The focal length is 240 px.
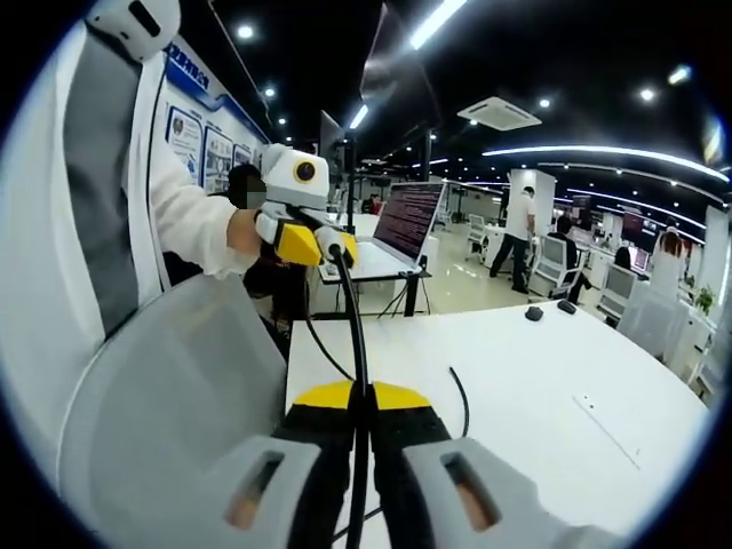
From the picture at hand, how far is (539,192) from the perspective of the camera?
4.44m

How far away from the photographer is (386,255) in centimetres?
75.9

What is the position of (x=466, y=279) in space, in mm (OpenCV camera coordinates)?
(1500, 49, 3398)

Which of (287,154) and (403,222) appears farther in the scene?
(403,222)

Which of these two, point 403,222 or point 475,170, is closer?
point 403,222

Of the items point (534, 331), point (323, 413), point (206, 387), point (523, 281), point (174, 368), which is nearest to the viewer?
point (323, 413)

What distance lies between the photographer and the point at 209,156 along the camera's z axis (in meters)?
1.97

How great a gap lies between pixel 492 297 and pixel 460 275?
34.48 inches

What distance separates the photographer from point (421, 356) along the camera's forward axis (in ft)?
1.70

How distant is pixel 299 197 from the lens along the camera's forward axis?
0.26 metres

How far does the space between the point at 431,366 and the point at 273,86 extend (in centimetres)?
361.3

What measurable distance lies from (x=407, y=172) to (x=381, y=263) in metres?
4.44

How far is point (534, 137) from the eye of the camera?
2991 mm

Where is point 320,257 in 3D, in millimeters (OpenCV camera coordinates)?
(-32, -13, 169)

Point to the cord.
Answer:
(357, 343)

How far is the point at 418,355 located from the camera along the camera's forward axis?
1.707ft

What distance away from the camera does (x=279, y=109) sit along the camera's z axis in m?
3.10

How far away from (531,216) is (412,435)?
144.20 inches
